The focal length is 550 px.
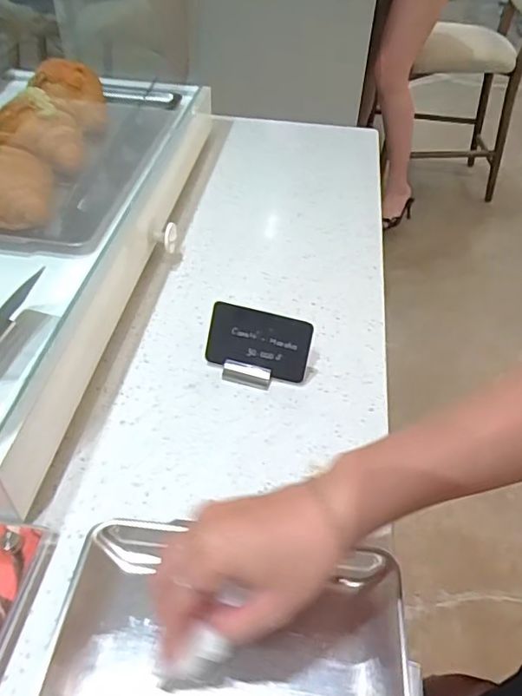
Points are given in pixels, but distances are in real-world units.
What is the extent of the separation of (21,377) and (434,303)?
4.667 ft

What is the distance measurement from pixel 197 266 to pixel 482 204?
1.65 m

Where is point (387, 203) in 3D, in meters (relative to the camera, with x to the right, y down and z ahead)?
(0.409, -0.467, 1.794)

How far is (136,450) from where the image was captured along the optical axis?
41.8 centimetres

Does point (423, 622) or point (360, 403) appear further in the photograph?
point (423, 622)

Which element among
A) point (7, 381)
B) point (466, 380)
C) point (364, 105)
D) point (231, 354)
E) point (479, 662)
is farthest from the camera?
point (364, 105)

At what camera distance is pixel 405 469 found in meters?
0.28

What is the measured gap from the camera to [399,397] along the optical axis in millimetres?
1389

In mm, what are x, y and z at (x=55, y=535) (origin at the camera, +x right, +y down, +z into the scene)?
(-137, 125, 370)

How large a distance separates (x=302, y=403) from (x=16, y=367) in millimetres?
218

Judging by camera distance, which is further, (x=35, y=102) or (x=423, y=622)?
(x=423, y=622)

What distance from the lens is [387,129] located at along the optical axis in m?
1.80

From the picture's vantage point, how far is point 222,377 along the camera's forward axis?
18.59 inches

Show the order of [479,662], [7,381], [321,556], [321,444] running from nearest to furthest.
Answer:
1. [321,556]
2. [7,381]
3. [321,444]
4. [479,662]

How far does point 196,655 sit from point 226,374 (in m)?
0.23

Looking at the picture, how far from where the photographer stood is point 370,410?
453 millimetres

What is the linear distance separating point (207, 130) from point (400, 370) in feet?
2.85

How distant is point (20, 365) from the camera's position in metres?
0.39

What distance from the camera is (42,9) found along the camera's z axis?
1.64 meters

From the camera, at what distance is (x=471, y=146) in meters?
2.00

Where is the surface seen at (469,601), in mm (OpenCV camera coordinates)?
(410, 499, 1091)

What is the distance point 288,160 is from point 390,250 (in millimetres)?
1078

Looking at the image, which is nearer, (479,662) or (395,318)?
(479,662)
